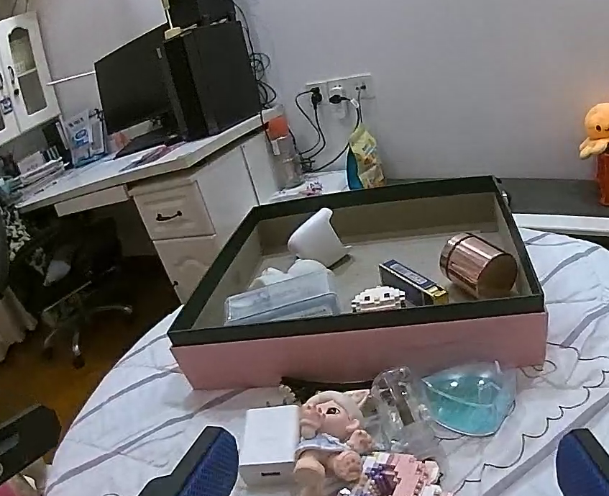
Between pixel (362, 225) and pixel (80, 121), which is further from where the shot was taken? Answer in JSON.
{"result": "pixel (80, 121)"}
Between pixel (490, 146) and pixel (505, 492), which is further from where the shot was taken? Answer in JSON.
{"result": "pixel (490, 146)"}
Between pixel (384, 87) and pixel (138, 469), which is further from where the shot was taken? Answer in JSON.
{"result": "pixel (384, 87)"}
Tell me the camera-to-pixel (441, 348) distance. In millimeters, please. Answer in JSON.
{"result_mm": 282}
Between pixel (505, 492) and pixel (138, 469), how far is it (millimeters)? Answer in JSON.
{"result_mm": 255}
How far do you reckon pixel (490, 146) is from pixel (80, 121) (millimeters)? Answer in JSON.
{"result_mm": 2065}
